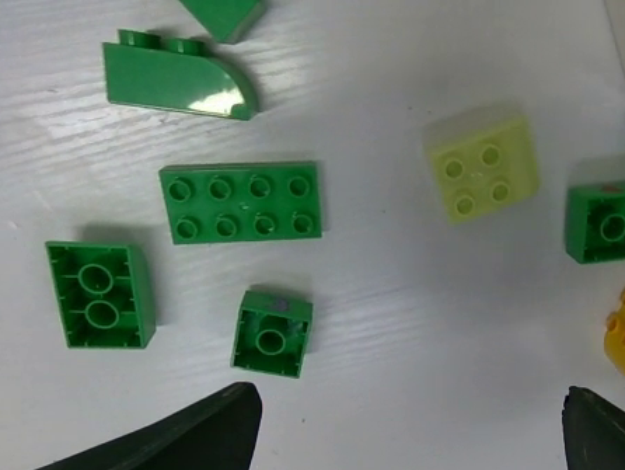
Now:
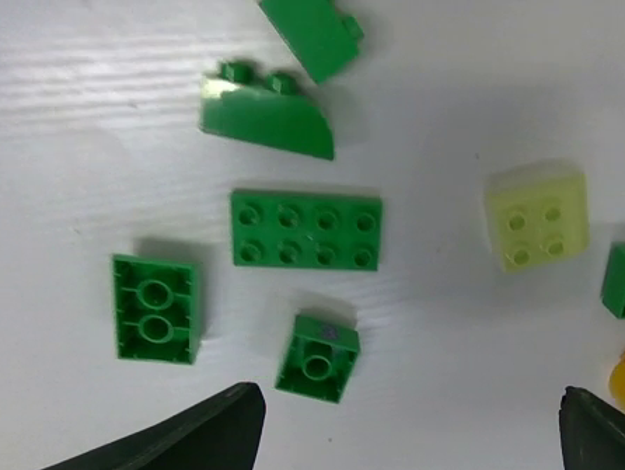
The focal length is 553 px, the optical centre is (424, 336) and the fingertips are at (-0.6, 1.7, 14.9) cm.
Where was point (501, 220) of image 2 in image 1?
[438, 169]
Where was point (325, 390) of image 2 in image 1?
[283, 365]
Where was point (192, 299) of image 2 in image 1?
[133, 280]
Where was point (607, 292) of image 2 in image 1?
[569, 238]
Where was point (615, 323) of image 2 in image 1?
[580, 269]
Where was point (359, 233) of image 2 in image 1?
[294, 198]
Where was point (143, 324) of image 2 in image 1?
[89, 311]
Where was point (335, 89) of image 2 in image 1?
[244, 47]
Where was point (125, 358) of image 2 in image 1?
[76, 347]
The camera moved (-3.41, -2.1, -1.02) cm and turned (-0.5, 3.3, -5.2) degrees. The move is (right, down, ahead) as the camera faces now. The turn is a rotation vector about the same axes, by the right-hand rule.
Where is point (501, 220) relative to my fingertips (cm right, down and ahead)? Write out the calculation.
Same point in image 1: (438, 169)
Lens distortion: small
With the camera's turn undone = (438, 169) rotated by (0.5, -3.3, 5.2) degrees = (422, 164)
Disparity in x = 422 - 501 = -79 px
Pixels from centre = 422 - 424 = -2 px
Depth = (focal length × move right - pixels from centre × move ahead) / disparity = (553 × (-3.41) - (-2) × (-1.02)) / (-79) = (-1885.73 - 2.04) / (-79) = -1887.77 / (-79) = 23.9 cm
Right of the camera = (x - centre x) × depth / focal length = (501 - 424) × 23.9 / 553 = 3.3 cm
Down from the camera = (y - centre y) × depth / focal length = (220 - 336) × 23.9 / 553 = -5.0 cm
Offset = (right, down, depth) - fingertips = (3.3, -5.0, 23.9) - (-0.6, 1.7, 14.9) = (3.9, -6.7, 9.0) cm
Between the fingers? no
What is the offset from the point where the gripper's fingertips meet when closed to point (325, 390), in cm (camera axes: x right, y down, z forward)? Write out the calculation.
Same point in image 1: (283, 365)
Lens distortion: small
With the camera's turn undone = (283, 365) rotated by (0.5, -3.3, 5.2) degrees = (247, 346)
Disparity in x = 247 - 325 = -78 px
Pixels from centre = 247 - 424 = -177 px
Depth = (focal length × move right - pixels from centre × move ahead) / disparity = (553 × (-3.41) - (-177) × (-1.02)) / (-78) = (-1885.73 - 180.54) / (-78) = -2066.27 / (-78) = 26.5 cm
Right of the camera = (x - centre x) × depth / focal length = (325 - 424) × 26.5 / 553 = -4.7 cm
Down from the camera = (y - centre y) × depth / focal length = (390 - 336) × 26.5 / 553 = 2.6 cm
Offset = (right, down, depth) - fingertips = (-4.7, 2.6, 26.5) - (-0.6, 1.7, 14.9) = (-4.1, 0.9, 11.6) cm
Between the fingers? no
